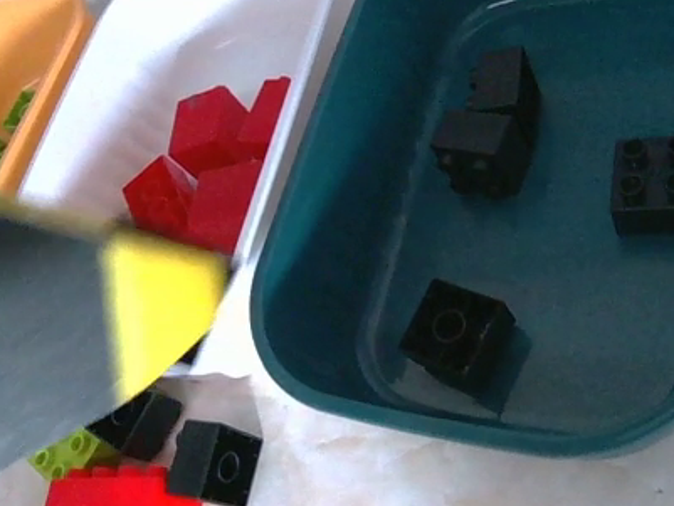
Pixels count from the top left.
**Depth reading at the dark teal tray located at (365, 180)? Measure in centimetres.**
29.7

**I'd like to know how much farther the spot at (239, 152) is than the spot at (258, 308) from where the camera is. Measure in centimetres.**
12.3

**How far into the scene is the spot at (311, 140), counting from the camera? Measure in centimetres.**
26.9

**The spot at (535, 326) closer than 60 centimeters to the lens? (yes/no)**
yes

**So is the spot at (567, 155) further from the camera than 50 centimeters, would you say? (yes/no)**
no

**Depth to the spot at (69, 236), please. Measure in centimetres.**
13.5

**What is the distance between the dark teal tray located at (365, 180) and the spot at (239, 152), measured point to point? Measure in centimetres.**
9.7

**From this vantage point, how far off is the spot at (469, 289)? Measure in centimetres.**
27.4

